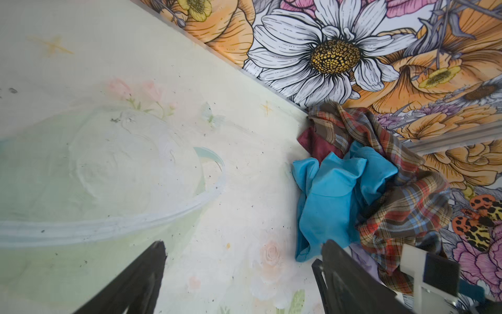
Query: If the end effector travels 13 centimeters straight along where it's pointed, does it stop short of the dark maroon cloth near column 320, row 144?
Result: yes
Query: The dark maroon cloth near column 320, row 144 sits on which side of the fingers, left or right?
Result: right
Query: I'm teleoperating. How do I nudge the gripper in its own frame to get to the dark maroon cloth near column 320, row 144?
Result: 18.3 centimeters right, 8.4 centimeters down, 31.3 centimeters forward
